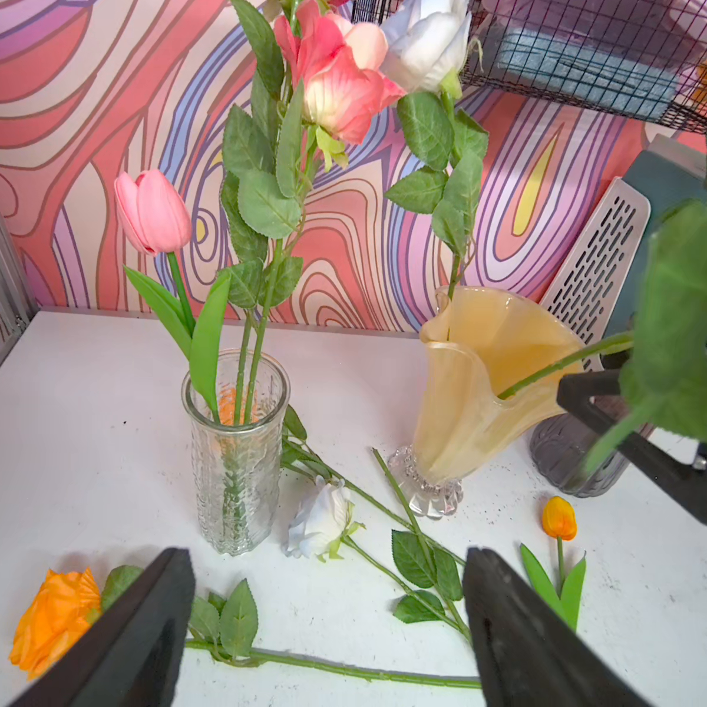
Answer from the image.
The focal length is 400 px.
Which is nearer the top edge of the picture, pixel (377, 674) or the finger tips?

the finger tips

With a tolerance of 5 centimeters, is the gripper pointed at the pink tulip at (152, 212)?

no

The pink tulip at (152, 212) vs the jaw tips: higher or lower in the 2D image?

higher

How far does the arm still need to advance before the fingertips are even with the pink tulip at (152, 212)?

158 millimeters

